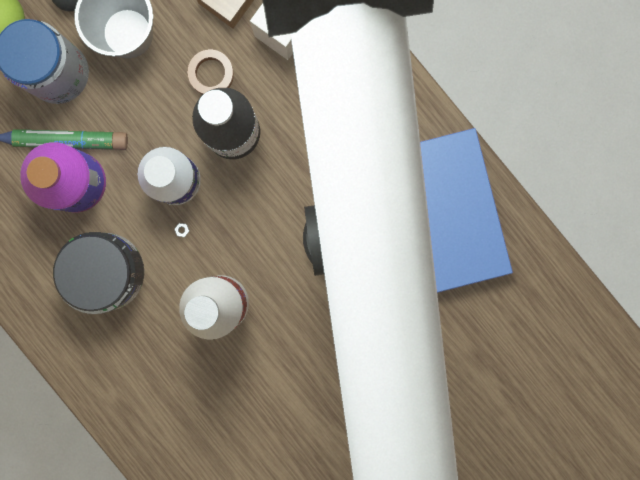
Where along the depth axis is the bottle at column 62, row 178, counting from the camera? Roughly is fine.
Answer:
1.2 m
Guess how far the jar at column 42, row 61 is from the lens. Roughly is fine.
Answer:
1.2 m
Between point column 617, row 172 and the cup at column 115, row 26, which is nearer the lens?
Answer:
The cup at column 115, row 26
